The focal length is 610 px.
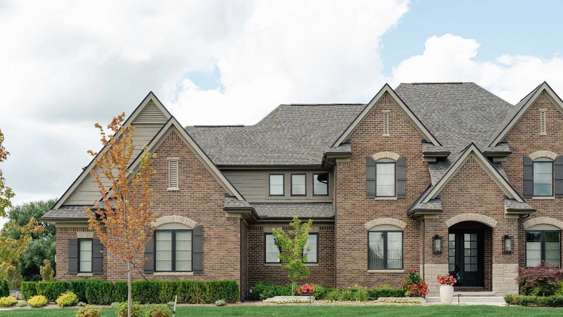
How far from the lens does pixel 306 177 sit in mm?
29030

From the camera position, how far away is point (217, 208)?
965 inches

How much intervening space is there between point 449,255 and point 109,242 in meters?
14.9

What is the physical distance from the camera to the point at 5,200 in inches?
436

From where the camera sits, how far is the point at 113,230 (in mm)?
18418

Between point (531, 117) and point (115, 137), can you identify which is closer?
point (115, 137)

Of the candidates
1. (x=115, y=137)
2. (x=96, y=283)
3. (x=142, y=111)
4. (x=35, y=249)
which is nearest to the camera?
(x=115, y=137)

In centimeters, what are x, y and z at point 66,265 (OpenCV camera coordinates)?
(-929, 463, 2596)

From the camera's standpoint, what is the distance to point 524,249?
1034 inches

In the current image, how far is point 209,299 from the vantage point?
23.3 metres

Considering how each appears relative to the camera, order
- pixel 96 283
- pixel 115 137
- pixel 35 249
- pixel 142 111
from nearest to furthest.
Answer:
pixel 115 137, pixel 96 283, pixel 142 111, pixel 35 249

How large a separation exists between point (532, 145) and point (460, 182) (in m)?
4.90

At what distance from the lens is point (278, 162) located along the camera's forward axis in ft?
93.8

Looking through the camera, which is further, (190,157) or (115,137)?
(190,157)

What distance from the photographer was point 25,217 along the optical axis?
46.3 m

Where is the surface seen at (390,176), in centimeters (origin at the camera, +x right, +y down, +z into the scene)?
(472, 78, 2642)

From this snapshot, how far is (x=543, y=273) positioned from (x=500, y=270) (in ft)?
5.27

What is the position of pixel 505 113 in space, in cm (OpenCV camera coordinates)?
(1095, -219, 3016)

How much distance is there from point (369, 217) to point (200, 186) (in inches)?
290

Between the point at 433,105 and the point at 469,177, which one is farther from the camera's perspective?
the point at 433,105

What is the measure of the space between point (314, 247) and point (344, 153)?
190 inches

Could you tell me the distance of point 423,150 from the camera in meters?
26.1

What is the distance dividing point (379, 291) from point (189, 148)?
9500 millimetres
